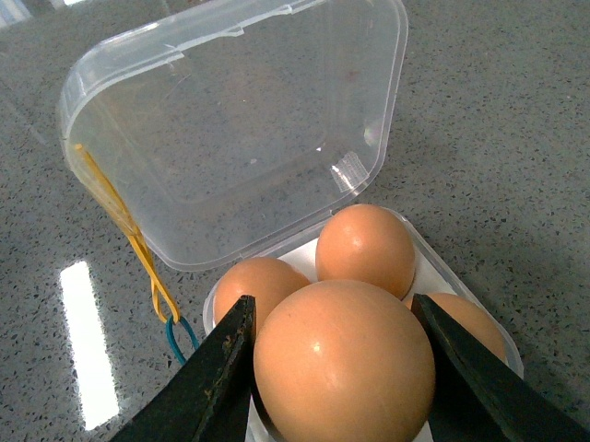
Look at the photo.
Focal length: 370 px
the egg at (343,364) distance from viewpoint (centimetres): 6.8
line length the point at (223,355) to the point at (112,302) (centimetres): 16.3
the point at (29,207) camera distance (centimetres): 26.4
